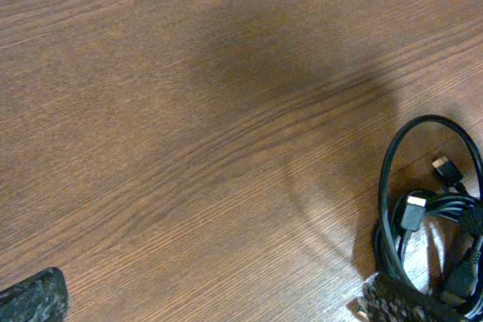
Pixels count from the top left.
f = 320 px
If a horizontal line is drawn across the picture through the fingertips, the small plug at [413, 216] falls above it.
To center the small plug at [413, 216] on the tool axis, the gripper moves 15.0 cm to the right and 6.5 cm down.
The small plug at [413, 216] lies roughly 21.5 cm from the fingertips.
